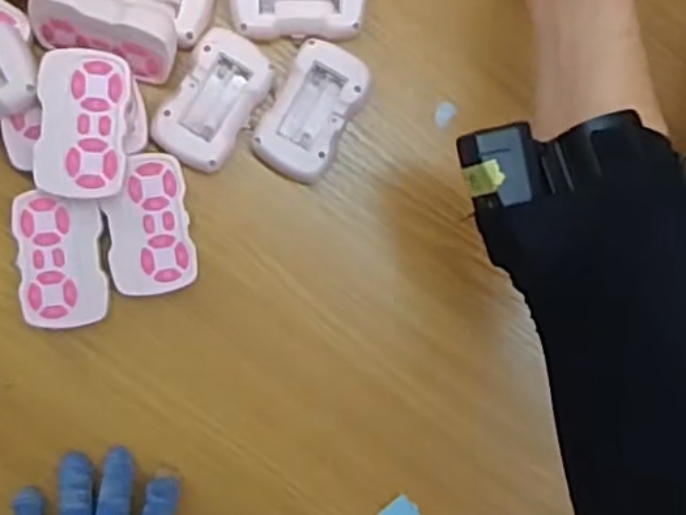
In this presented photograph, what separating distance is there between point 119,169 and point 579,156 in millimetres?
263

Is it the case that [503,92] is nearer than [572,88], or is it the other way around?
[572,88]

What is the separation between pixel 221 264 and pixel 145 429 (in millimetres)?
123

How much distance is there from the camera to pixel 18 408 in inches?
20.28

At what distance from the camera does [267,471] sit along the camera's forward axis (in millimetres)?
521

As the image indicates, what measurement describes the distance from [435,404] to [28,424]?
28.0 cm

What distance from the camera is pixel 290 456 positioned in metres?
0.522

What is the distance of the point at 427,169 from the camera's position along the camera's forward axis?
519 mm

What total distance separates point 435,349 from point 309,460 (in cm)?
11.5

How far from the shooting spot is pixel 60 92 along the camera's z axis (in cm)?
45.5

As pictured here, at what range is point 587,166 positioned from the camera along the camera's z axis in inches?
15.28

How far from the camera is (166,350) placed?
51.3 cm

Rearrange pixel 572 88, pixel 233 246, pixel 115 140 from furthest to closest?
pixel 233 246, pixel 115 140, pixel 572 88

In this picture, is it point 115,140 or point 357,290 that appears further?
point 357,290

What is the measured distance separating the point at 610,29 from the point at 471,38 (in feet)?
0.462

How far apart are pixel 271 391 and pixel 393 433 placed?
9.0 cm

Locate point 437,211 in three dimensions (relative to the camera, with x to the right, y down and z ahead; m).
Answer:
(0.063, -0.031, 0.520)

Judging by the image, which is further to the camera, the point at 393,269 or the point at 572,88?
the point at 393,269

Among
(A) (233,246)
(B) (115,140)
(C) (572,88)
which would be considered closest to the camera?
(C) (572,88)

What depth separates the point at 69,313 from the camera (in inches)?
19.06

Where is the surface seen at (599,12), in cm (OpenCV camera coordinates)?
(13.0, -12.5, 40.2)

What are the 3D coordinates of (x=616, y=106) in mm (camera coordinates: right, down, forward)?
(134, -74, 389)

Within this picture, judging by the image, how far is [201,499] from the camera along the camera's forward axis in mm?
522
